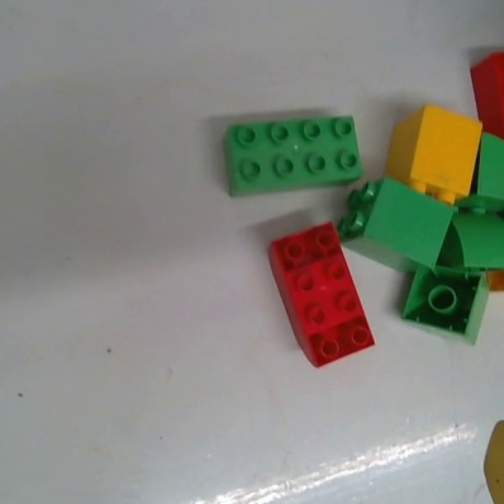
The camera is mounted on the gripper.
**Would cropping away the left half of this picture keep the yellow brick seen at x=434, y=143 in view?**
Yes

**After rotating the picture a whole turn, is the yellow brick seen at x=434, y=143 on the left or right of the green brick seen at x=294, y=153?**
Right

